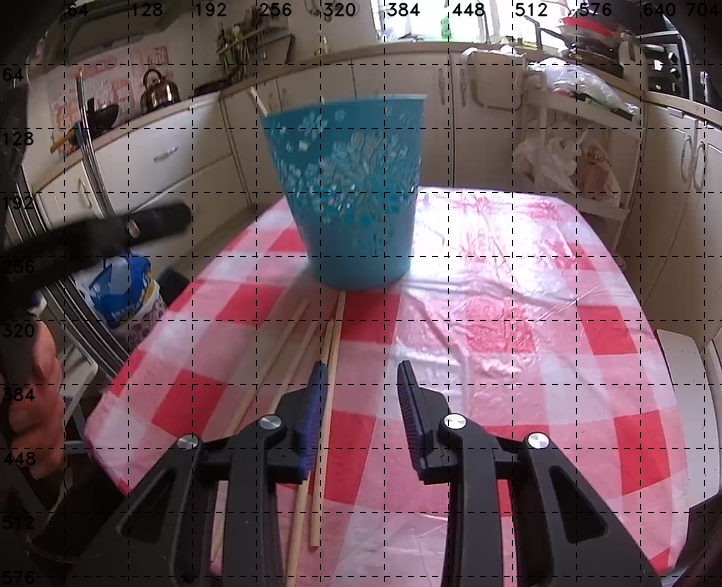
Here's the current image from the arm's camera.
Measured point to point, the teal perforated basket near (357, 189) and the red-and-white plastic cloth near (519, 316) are 6.4in apart.
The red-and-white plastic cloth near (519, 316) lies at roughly 8.0in from the camera.
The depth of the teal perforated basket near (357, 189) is 7.2in.
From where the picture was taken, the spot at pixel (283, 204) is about 16.8in away.
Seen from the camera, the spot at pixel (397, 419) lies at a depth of 6.2in.
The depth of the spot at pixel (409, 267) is 10.5in.
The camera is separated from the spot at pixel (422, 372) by 7.1in.
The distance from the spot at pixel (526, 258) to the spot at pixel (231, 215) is 59.3in.
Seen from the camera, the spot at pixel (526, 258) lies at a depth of 10.2in.
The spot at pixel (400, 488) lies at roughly 4.9in from the camera.
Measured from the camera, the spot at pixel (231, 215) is 54.1in away.
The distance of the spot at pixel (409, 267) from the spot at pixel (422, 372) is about 4.7in.
